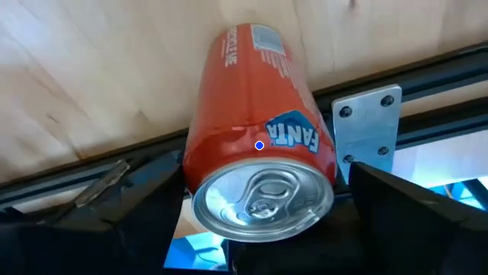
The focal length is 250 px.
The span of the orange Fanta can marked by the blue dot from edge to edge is 0.057 metres.
